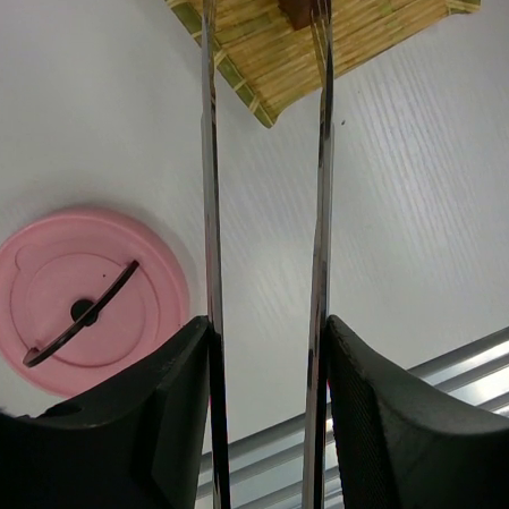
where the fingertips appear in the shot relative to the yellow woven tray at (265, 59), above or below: below
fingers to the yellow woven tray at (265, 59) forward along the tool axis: 5.8 inches
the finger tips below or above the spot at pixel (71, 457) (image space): above
